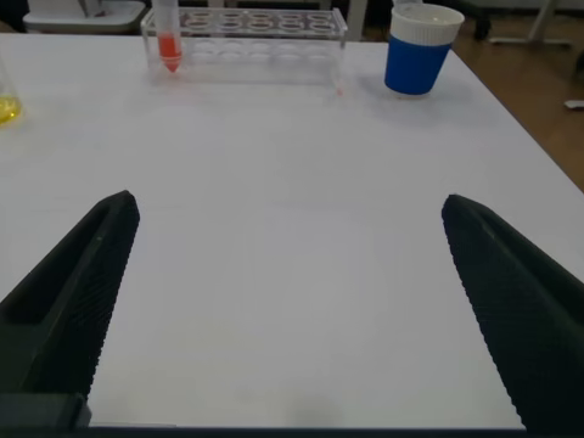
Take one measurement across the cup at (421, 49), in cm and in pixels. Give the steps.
Real span: about 6.4 cm
Edge pixels: (389, 46), (447, 52)
Apparent span = sqrt((447 - 389)^2 + (52 - 46)^2) = 58 px
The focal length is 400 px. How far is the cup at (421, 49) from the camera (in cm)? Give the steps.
Distance = focal length * real span / apparent span = 400 * 6.4 / 58 = 44.1 cm
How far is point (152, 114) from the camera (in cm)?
44.7
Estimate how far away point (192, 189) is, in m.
0.354
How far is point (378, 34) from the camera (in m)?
2.797
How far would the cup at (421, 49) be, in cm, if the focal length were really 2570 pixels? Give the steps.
Distance = focal length * real span / apparent span = 2570 * 6.4 / 58 = 283.6 cm
